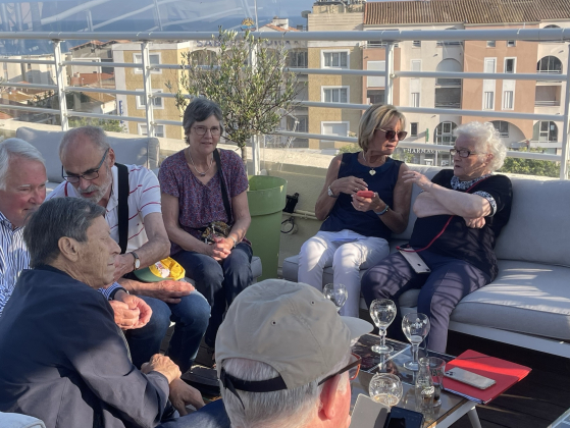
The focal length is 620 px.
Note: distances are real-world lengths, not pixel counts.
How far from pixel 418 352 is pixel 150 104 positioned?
13.1ft

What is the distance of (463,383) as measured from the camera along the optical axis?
2.17 metres

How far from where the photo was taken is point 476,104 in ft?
128

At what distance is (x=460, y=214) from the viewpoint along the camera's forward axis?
314 cm

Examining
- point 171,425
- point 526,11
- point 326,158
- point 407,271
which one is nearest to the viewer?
point 171,425

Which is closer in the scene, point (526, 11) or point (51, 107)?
point (51, 107)

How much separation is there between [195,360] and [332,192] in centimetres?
123

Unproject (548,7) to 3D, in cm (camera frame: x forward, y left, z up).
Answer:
(4665, -1952, 1533)

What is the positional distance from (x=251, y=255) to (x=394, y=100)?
74.5 inches

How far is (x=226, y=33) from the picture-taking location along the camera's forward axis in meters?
4.45

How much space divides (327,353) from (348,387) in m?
0.12

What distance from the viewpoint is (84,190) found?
269 cm

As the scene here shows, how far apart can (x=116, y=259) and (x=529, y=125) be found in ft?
148

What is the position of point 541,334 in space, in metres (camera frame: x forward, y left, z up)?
(2.72, -1.11, -0.52)

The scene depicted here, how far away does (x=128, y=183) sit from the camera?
2859 millimetres

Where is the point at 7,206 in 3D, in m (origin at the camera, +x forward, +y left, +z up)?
(2.15, 0.96, 0.03)

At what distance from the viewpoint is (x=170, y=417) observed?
190cm

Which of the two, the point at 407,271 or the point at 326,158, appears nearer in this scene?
the point at 407,271

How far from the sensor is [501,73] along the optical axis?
13.4ft

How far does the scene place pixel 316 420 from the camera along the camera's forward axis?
994 millimetres

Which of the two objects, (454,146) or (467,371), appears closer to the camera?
(467,371)

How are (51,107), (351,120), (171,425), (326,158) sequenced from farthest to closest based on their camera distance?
(351,120) > (51,107) > (326,158) > (171,425)

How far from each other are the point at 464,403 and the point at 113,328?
48.0 inches
